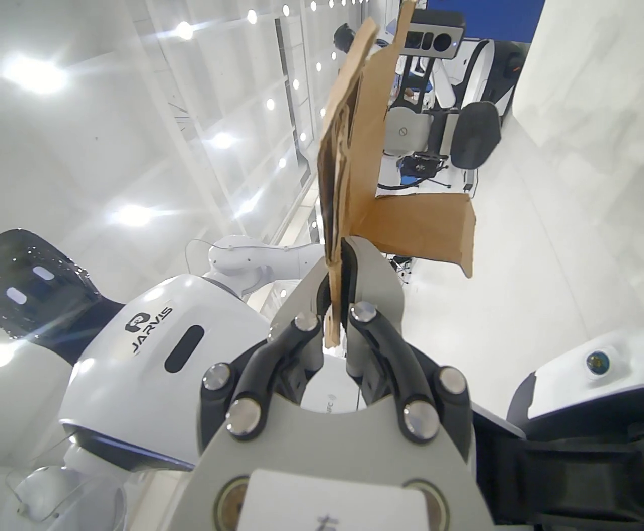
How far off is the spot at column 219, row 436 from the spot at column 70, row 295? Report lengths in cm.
About 54.4 cm, straight-line.

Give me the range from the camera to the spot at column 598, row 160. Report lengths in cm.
Depth: 23.6 cm.

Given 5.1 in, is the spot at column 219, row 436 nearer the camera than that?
yes

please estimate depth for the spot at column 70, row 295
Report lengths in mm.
Somewhere near 387 mm.

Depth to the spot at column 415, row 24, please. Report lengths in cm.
23.1 cm, roughly.

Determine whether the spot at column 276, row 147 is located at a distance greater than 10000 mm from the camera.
no

